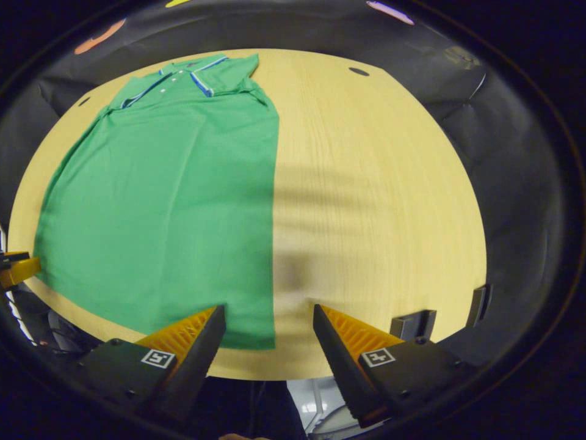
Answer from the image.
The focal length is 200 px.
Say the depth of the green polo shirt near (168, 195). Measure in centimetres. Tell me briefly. Maybe 15.6 cm.
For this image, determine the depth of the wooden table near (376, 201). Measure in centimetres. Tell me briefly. Somewhere near 19.0 cm.
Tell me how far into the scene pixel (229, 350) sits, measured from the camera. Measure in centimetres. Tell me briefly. Close to 12.6 cm.
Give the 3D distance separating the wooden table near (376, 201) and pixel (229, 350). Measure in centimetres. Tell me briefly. Just about 21.1 cm.
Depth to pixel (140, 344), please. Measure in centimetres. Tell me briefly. Close to 6.0 cm.
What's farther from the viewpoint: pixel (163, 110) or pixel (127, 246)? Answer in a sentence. Pixel (163, 110) is further.
